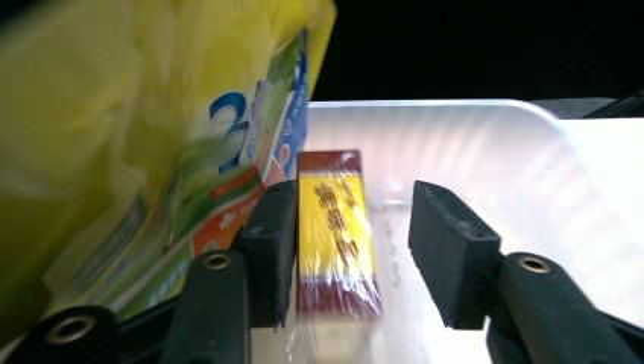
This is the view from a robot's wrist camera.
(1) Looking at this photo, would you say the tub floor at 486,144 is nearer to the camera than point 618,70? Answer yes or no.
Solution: yes
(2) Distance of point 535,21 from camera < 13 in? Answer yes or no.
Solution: no
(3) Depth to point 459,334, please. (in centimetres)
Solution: The depth is 20.2 cm.
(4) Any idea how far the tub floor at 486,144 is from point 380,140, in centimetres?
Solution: Close to 7.0 cm.
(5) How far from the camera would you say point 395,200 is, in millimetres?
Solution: 253 mm.
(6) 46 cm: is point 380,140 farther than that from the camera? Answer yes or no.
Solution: no
